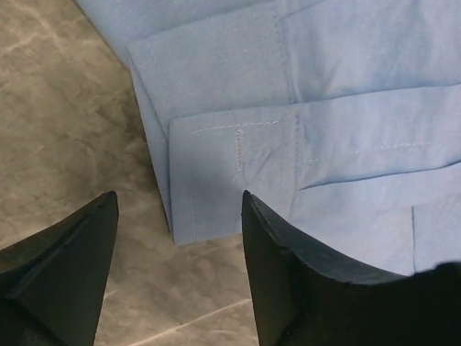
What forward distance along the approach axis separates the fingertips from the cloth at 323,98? Roughly 37 mm ahead of the tips.
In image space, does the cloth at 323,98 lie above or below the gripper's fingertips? In the image, the cloth at 323,98 is above the gripper's fingertips.
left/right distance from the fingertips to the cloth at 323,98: Should be 62 mm to the right.
